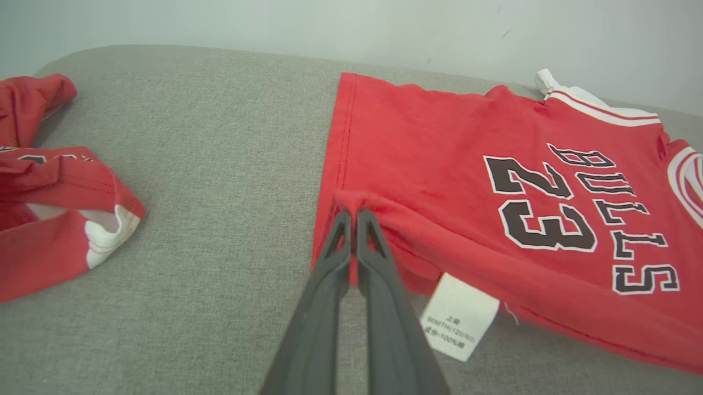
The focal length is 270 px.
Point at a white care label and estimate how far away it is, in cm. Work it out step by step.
Location: (456, 318)
Edge pixels: (438, 351), (473, 287)
Size in pixels = sqrt((473 - 438)**2 + (351 - 287)**2) = 73 px
Physical size ~ 3.0 cm
Depth = focal length * physical size / size in pixels = 270 * 3.0 / 73 = 11.1 cm
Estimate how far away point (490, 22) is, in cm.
43.4
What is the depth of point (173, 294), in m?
0.15
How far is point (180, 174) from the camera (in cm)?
19.4
